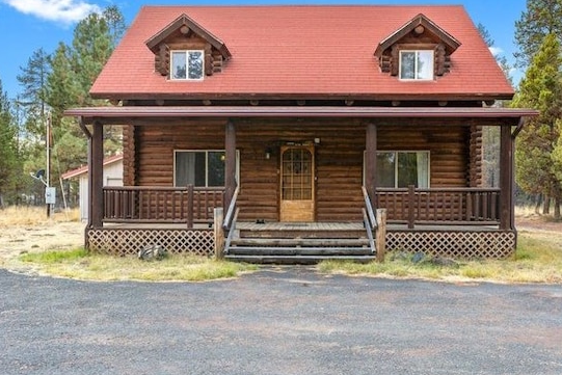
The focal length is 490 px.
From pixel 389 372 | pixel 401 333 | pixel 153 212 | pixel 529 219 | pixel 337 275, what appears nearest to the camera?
pixel 389 372

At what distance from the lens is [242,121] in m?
11.5

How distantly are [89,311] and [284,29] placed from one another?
492 inches

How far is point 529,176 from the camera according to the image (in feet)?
79.0

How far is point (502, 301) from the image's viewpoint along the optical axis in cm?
697

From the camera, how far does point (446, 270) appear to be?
30.7ft

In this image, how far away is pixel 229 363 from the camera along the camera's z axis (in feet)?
14.7

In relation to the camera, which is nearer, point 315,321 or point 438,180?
point 315,321

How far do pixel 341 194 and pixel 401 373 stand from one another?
9.72 m

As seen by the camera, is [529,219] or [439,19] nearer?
[439,19]

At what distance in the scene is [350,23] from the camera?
658 inches

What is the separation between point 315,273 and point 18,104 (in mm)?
43335

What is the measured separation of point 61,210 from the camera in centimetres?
3384

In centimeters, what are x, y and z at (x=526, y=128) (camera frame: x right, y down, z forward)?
(1212, -293, 2367)

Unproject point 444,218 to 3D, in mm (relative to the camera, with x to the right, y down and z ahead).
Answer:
(3821, 730, 11222)

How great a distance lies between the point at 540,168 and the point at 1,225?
2513 centimetres

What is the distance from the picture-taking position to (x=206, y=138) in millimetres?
13833

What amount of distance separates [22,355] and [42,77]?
44.9 m

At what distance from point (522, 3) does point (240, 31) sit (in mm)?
23090

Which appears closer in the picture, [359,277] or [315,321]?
[315,321]

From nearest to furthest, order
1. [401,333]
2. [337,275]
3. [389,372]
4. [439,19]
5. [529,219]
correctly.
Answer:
[389,372] → [401,333] → [337,275] → [439,19] → [529,219]

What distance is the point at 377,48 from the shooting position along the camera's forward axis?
46.8ft

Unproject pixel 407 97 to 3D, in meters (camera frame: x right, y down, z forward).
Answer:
(3.44, -2.45, 13.12)
